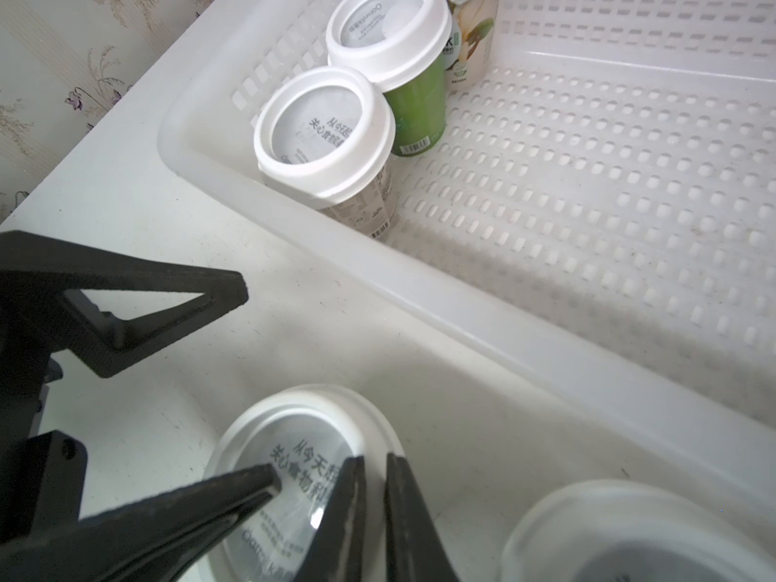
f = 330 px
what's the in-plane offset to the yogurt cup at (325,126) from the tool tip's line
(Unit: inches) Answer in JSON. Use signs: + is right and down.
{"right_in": -0.9, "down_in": -3.2}

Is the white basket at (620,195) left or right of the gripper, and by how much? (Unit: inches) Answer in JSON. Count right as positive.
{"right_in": 5.7}

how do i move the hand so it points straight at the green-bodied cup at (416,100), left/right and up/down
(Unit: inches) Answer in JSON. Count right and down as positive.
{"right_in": 1.1, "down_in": -3.7}

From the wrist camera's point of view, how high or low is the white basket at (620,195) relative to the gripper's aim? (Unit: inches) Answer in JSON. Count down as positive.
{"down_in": -1.9}

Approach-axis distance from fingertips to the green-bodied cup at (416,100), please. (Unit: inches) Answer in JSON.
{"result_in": 6.4}

